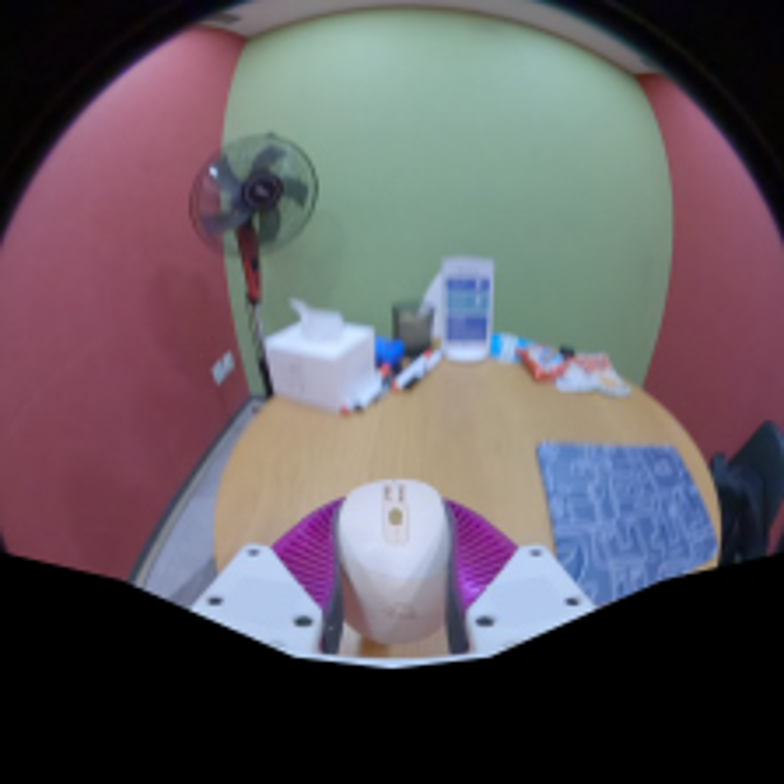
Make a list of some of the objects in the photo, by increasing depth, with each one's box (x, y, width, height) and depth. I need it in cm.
white tissue box: [266, 322, 108, 91]; 44.3 cm
red snack packet: [518, 343, 49, 39]; 55.6 cm
blue object: [374, 336, 32, 35]; 55.9 cm
blue object: [490, 332, 42, 32]; 66.2 cm
black standing fan: [189, 133, 129, 263]; 70.2 cm
white wall socket: [214, 350, 20, 35]; 144.0 cm

